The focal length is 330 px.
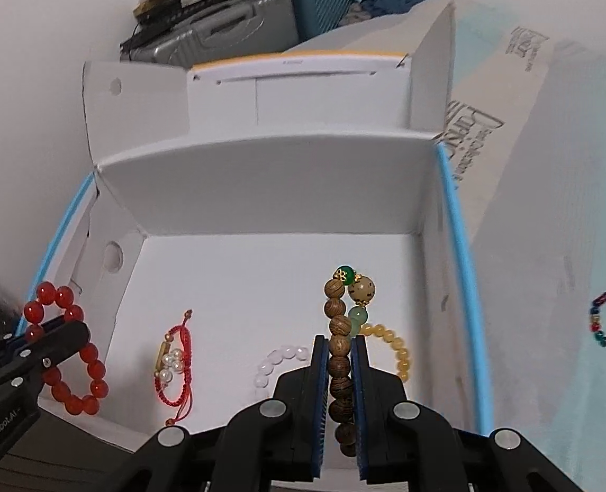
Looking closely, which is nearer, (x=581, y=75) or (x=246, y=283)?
(x=246, y=283)

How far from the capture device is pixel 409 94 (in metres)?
0.413

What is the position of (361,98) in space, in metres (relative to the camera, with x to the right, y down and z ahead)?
(0.079, -0.214, 0.429)

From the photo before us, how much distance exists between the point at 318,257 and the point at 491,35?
836mm

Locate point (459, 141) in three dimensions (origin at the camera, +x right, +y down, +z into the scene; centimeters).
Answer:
(21.7, -15.2, 40.7)

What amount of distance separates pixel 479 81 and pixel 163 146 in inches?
22.94

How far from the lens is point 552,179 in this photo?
0.342 meters

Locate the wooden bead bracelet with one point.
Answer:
(340,345)

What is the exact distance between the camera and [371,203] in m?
0.292

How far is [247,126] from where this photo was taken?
18.61 inches

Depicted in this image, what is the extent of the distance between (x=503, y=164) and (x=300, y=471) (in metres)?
0.439

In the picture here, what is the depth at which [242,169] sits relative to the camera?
0.280 meters

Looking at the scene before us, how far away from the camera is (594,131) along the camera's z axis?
1.308ft

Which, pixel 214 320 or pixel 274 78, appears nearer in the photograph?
pixel 214 320

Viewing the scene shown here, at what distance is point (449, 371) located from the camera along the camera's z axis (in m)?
0.175

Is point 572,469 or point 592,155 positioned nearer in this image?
point 572,469

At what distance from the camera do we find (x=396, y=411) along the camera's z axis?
69mm

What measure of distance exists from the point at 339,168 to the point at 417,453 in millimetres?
236
